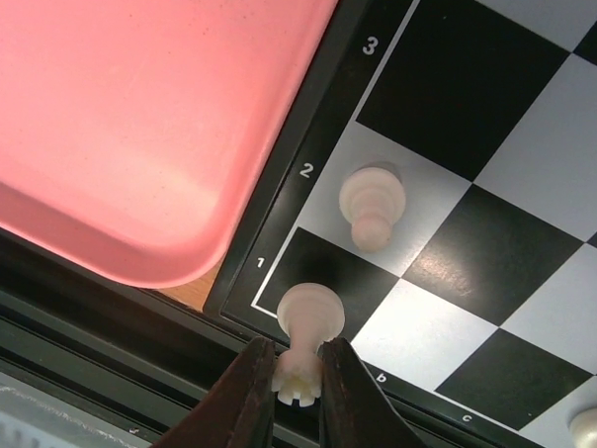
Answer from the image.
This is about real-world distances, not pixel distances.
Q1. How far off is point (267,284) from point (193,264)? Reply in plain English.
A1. About 26 mm, straight-line.

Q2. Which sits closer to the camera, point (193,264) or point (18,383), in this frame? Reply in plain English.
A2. Point (193,264) is nearer.

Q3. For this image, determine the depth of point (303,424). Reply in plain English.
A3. Its depth is about 177 mm.

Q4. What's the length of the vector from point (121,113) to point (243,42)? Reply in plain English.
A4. Estimated: 43 mm.

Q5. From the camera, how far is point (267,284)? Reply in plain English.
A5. 115 mm.

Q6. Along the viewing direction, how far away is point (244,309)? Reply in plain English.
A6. Maybe 121 mm.

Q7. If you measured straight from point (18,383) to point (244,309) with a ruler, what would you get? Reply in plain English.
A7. 153 mm

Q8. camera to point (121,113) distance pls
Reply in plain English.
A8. That's 112 mm.

